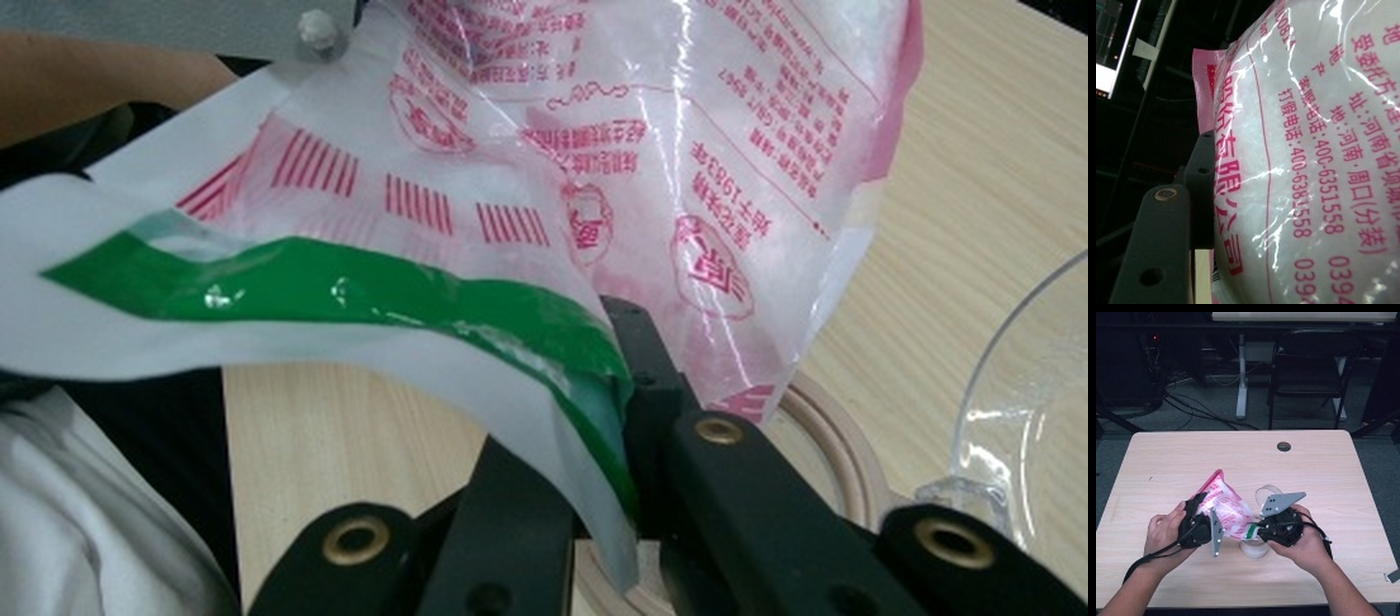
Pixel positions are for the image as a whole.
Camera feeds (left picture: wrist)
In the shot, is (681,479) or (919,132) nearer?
(681,479)

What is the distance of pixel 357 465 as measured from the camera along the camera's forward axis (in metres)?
0.241

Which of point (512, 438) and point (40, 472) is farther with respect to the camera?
point (40, 472)

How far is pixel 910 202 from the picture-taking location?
0.310 m

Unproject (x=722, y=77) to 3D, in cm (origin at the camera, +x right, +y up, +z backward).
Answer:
(4.2, 5.4, -12.9)

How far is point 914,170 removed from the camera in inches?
12.76

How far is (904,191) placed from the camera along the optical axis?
315mm

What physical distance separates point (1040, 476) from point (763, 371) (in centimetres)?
17.4

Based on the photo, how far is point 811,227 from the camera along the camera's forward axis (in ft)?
0.461

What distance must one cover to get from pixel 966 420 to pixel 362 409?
265 millimetres

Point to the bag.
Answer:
(616, 143)

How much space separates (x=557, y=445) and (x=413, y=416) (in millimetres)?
194

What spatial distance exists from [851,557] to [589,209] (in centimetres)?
9.1

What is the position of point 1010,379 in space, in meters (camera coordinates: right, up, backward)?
(0.209, -0.031, -0.246)

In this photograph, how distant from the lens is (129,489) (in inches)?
11.51

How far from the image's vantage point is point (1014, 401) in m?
0.240

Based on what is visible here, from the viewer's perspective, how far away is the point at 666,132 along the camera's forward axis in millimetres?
131

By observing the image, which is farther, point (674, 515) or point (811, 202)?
point (811, 202)
